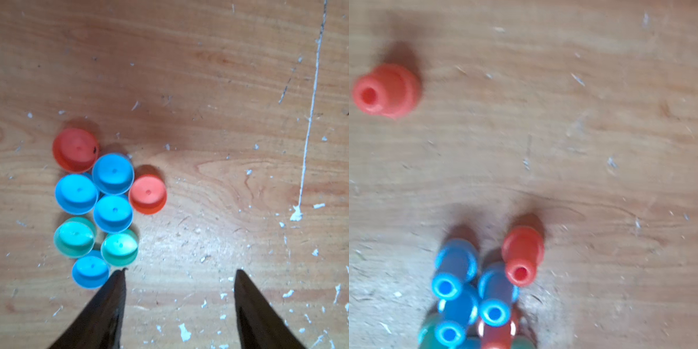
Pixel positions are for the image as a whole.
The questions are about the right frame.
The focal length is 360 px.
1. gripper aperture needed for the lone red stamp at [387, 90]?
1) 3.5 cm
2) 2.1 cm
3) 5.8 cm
1
